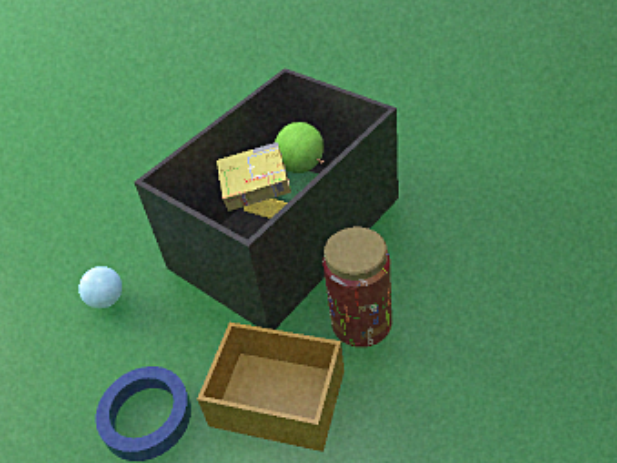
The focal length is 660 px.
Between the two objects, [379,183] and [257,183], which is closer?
[257,183]

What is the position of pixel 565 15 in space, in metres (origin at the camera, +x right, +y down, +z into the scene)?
(0.519, -0.436, 1.320)

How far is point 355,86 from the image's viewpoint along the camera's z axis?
4.024 ft

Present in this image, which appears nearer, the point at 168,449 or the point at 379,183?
the point at 168,449

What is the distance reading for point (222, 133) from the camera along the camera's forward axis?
36.45 inches

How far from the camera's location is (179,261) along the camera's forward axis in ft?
2.990

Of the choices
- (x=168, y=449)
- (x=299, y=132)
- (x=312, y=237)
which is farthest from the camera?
(x=299, y=132)

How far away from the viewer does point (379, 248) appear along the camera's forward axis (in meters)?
0.752

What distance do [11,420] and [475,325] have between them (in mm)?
582

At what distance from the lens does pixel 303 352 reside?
0.804 meters

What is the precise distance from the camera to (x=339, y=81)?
1.245 m

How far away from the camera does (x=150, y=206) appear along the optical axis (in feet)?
2.808

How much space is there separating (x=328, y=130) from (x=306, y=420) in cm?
45.8

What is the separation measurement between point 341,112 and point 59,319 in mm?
491

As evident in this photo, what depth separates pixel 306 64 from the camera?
1296 millimetres

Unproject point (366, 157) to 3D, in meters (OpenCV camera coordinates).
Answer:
(0.078, -0.098, 0.877)

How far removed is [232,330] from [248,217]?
24.9cm
